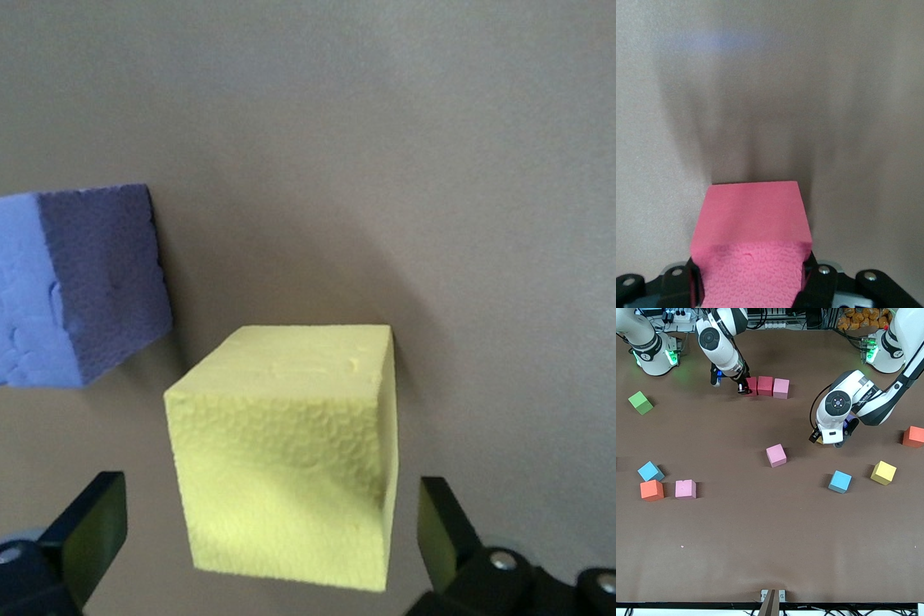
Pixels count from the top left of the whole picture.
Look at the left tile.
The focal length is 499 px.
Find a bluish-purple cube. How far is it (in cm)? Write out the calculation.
Location: (31, 285)
Edge pixels: (19, 195), (42, 386)
Size in the image = √((42 − 19)² + (386 − 195)²) = 192 px
Physical size ≈ 5.6 cm
Distance from the camera = focal length × physical size / size in the image = 499 × 5.6 / 192 = 14.6 cm
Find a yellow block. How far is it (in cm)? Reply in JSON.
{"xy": [289, 457], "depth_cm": 13.1}
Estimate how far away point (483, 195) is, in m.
0.159
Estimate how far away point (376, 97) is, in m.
0.159
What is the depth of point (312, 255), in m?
0.179
